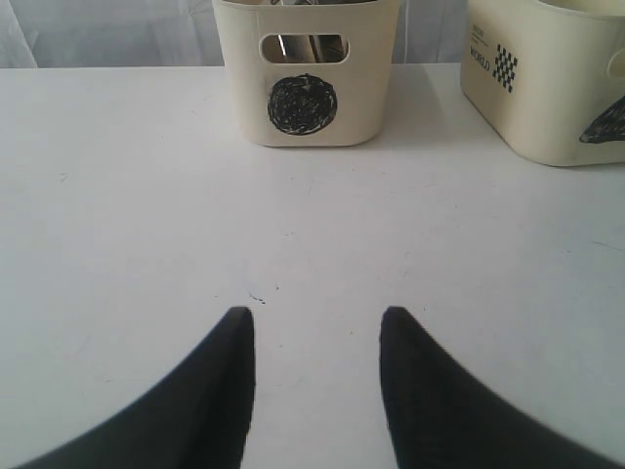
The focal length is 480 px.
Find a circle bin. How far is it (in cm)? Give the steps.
Position in the image: (291, 105)
Endpoints: (227, 73), (390, 73)
Size in pixels = 390 - 227 = 163 px
Actual size: about 15.6 cm
Distance from the camera = focal length * actual size / size in pixels = 480 * 15.6 / 163 = 45.9 cm
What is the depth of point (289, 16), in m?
0.400
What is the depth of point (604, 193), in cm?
42.7
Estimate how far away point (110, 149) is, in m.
0.509
